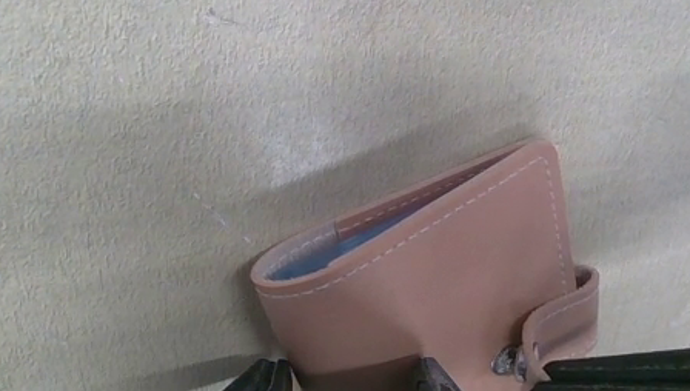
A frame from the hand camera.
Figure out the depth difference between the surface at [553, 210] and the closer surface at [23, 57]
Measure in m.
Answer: 0.036
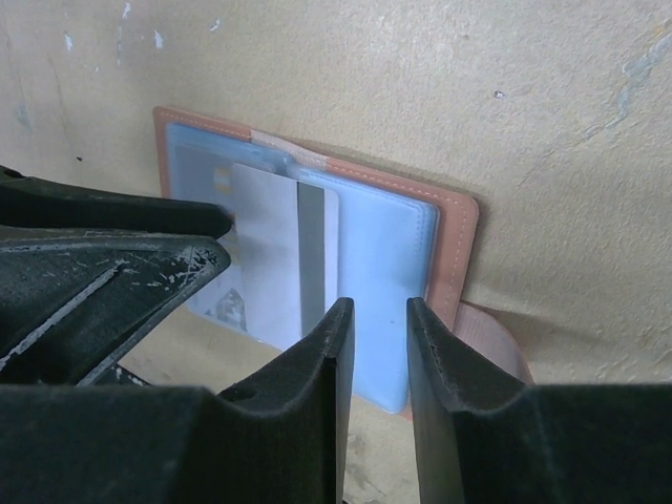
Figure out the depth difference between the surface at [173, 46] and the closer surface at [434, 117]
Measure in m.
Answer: 0.058
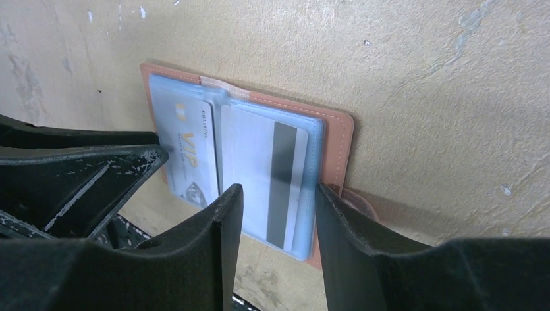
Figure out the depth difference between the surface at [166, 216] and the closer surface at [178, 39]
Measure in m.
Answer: 0.105
